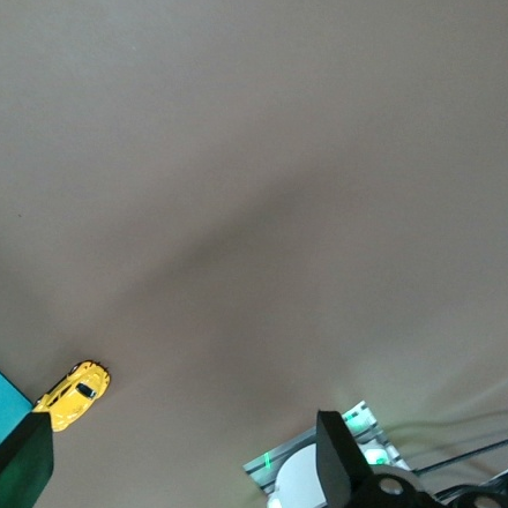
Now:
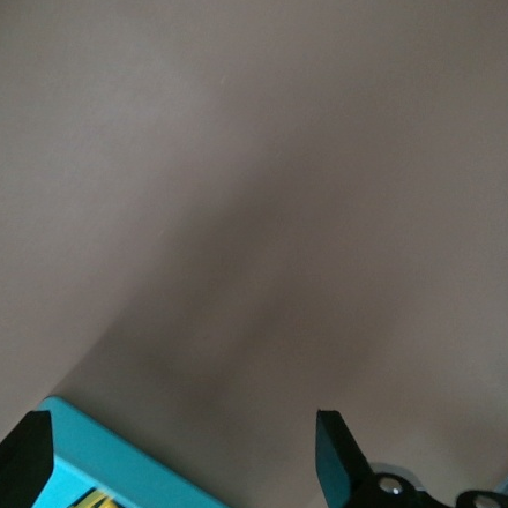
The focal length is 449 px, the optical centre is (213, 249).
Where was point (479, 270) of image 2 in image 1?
[318, 239]
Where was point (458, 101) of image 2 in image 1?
[345, 54]
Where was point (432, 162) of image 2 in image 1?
[299, 111]
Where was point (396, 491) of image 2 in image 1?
on the gripper
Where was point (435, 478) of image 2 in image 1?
[222, 420]
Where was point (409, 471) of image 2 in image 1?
[198, 406]
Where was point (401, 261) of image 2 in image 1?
[239, 204]
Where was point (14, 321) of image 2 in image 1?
out of view
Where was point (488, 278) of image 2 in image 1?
[325, 250]
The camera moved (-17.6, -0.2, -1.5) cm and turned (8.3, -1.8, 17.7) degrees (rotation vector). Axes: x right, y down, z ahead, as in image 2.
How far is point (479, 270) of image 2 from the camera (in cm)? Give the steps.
In image 1: (318, 239)
Lens distortion: small
With the camera's turn undone = (318, 239) rotated by (-8.3, 1.8, -17.7) degrees = (335, 269)
Disparity in x = 335 - 479 = -144 px
Pixels from centre = 335 - 213 = 122 px
Depth = (focal length * move right - pixels from centre * move ahead) / disparity = (449 * (-17.6) - 122 * (-1.5)) / (-144) = (-7902.4 - (-183)) / (-144) = -7719.4 / (-144) = 53.6 cm
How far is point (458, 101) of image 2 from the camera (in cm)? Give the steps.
In image 1: (345, 54)
Lens distortion: small
With the camera's turn undone = (345, 54) rotated by (-8.3, 1.8, -17.7) degrees = (299, 94)
Disparity in x = 299 - 458 = -159 px
Pixels from centre = 299 - 213 = 86 px
Depth = (focal length * move right - pixels from centre * move ahead) / disparity = (449 * (-17.6) - 86 * (-1.5)) / (-159) = (-7902.4 - (-129)) / (-159) = -7773.4 / (-159) = 48.9 cm
